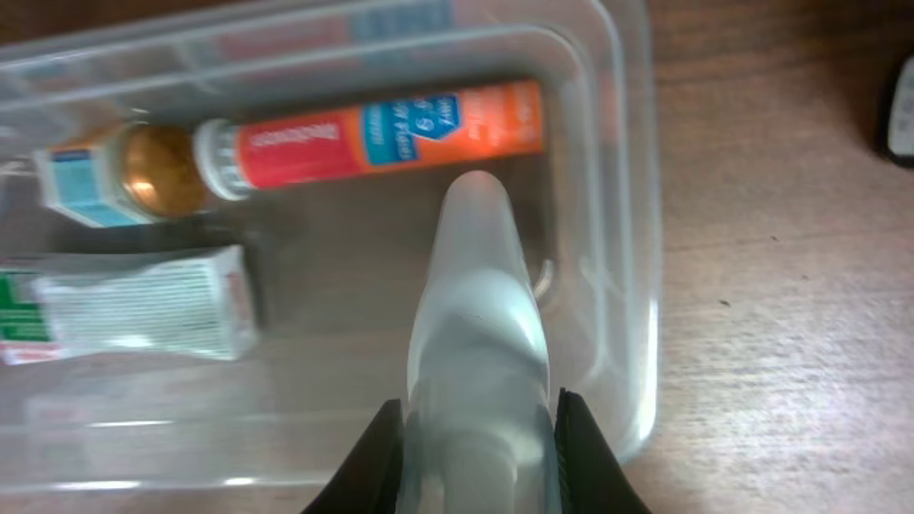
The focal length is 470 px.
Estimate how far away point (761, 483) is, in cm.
23.2
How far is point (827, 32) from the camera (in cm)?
18.5
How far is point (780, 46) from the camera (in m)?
0.188
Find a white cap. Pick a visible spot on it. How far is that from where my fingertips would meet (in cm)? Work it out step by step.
Where the fingertips would meet: pixel (451, 425), depth ~ 9.5 cm
White cap: pixel (217, 133), depth ~ 18.7 cm
Forward = object depth - fingertip depth = 18.7 - 9.5 = 9.2 cm
Right of the fingertips ~ -9.5 cm
Down from the fingertips ~ -8.4 cm
Straight-line distance = sqrt(forward**2 + right**2 + down**2) = sqrt(9.2**2 + (-9.5)**2 + (-8.4)**2) = 15.7 cm
